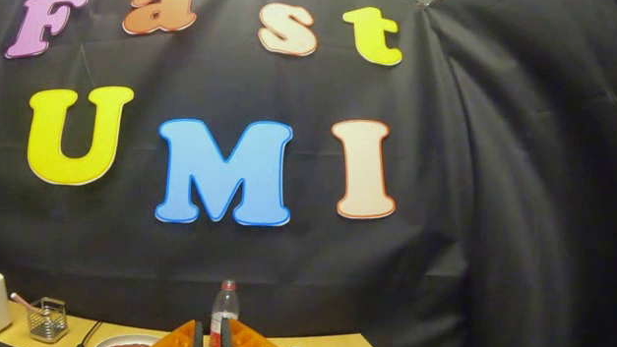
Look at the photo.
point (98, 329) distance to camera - 587 mm
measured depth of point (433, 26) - 1056 mm
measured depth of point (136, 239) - 711 mm
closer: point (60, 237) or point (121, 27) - point (60, 237)
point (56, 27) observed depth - 692 mm
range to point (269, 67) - 899 mm
